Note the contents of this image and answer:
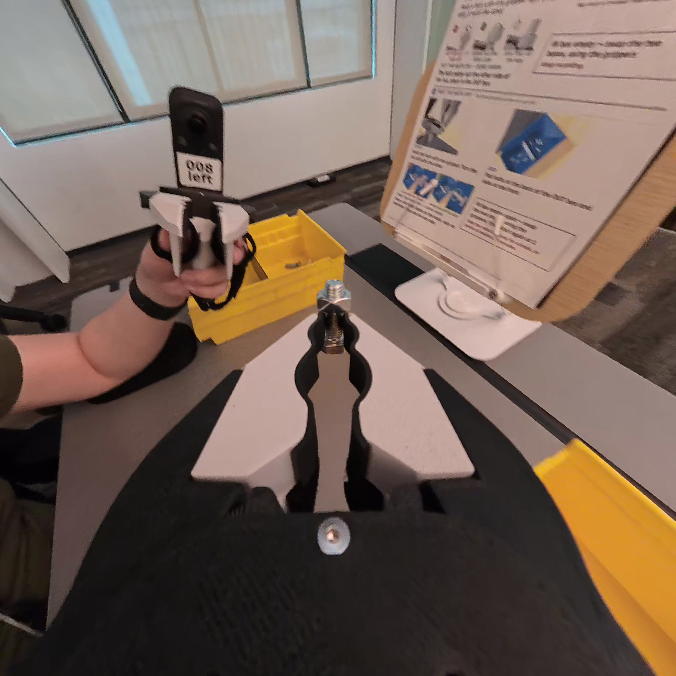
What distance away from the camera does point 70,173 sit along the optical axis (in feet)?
6.763

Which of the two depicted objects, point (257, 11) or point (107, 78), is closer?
point (107, 78)

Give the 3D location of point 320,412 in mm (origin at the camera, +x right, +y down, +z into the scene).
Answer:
(-25, 109, 414)

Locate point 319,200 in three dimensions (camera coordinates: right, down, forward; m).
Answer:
(-0.173, -1.315, 2.713)

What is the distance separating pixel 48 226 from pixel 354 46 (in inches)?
118.64

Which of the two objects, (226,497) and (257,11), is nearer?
(226,497)

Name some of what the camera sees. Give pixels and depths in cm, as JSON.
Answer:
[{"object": "bolt", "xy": [332, 335], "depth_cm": 14.5}, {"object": "instruction board", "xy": [530, 146], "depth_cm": 30.2}, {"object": "grey worktop", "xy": [548, 384], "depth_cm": 41.2}, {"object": "yellow bin", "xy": [292, 256], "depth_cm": 69.2}, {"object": "nut", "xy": [332, 300], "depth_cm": 13.6}]

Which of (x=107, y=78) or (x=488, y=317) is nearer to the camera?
(x=488, y=317)

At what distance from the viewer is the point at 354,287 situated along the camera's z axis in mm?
600

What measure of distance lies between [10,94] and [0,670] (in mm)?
2945

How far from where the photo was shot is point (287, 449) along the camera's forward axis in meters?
0.069

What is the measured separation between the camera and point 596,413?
37.8cm

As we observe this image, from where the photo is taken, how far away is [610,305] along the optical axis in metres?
1.470

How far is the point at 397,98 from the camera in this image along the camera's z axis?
115.15 inches

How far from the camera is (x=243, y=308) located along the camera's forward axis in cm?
49.0

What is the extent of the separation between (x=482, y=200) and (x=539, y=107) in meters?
0.094

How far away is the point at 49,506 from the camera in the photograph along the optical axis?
1.417ft

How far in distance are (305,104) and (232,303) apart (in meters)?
3.003
